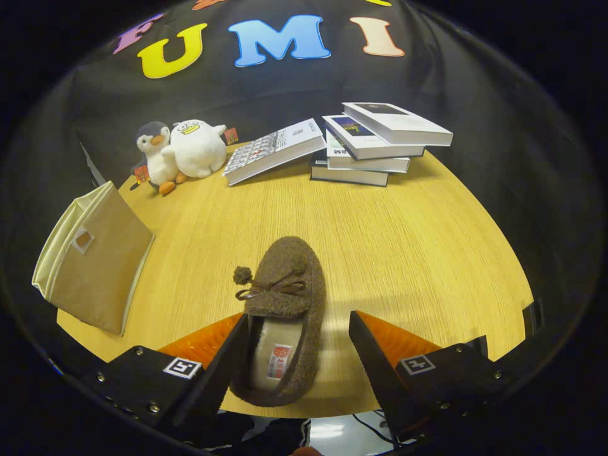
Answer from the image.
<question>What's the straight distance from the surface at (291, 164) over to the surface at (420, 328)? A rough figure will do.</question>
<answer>0.46 m</answer>
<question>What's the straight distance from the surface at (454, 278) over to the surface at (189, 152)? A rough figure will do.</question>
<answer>0.63 m</answer>
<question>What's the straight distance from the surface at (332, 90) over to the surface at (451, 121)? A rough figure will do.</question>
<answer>0.48 m</answer>
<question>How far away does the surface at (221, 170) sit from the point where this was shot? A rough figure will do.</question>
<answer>0.52 m</answer>
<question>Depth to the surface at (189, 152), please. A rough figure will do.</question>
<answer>0.44 m</answer>
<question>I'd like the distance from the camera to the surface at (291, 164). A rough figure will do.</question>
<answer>0.48 m</answer>
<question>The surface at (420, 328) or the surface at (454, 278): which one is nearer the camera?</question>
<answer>the surface at (420, 328)</answer>
